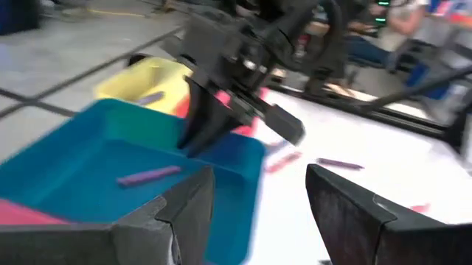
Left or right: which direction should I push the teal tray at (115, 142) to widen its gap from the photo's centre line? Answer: left
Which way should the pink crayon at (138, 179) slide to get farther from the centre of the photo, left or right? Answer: left
